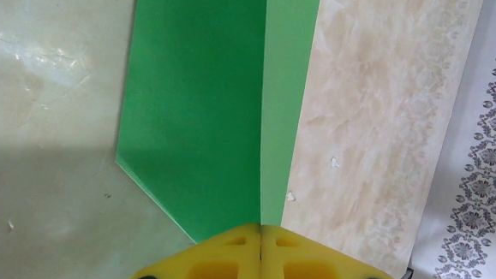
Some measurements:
### In the end effector frame, what up/down move lines me up with the green sheet located at (221, 7)?
A. 59 mm up
B. 59 mm down
A.

### Check: the green sheet located at (221, 7) lies to the left of the end effector?
A. No
B. Yes
B.

### how far forward must the claw go to be level with the green sheet located at (221, 7)
A. 305 mm
B. 140 mm
C. 64 mm
D. 29 mm
D.

